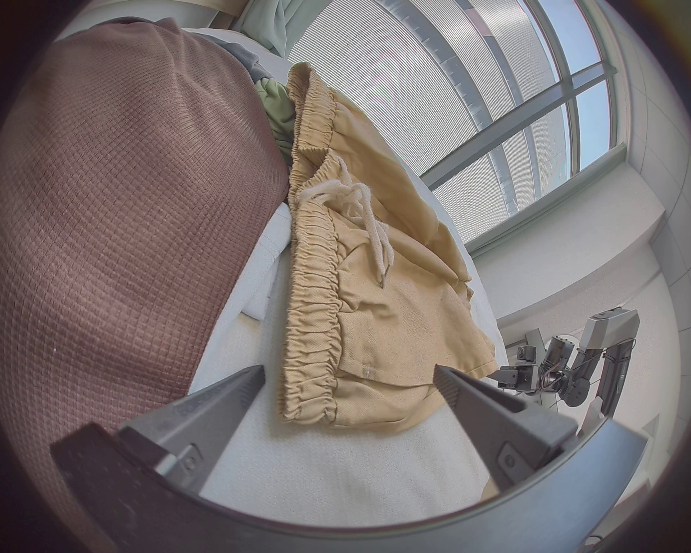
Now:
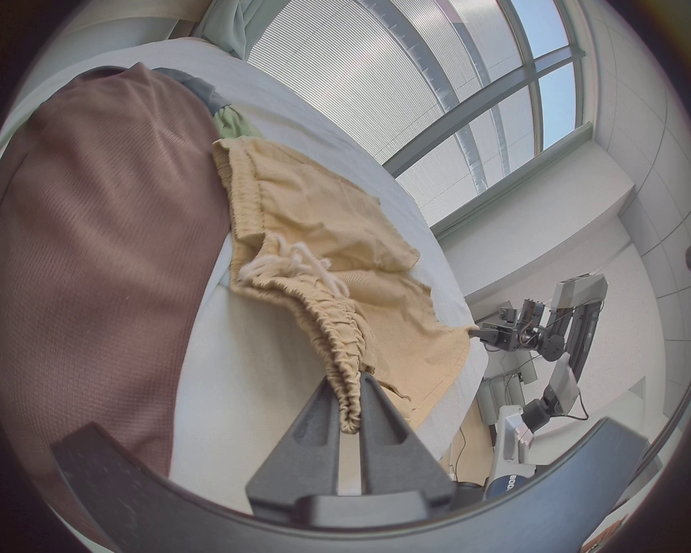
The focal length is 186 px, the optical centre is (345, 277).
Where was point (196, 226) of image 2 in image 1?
[210, 208]
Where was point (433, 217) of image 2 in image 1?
[461, 237]
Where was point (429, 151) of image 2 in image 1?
[461, 168]
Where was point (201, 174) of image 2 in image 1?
[231, 138]
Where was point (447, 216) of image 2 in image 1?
[476, 237]
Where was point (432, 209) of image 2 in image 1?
[461, 229]
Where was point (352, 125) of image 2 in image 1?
[386, 138]
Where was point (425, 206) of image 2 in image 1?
[455, 225]
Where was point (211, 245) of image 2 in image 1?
[234, 245]
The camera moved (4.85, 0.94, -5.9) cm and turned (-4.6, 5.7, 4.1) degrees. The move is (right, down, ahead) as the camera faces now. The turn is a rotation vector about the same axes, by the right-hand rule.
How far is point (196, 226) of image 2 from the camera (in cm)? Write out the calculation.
In image 1: (210, 208)
Lens distortion: too large to triangulate
Depth by eye ≈ 11.4 cm
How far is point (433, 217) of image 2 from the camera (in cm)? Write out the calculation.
In image 1: (461, 237)
Lens distortion: too large to triangulate
Depth by eye ≈ 190.3 cm
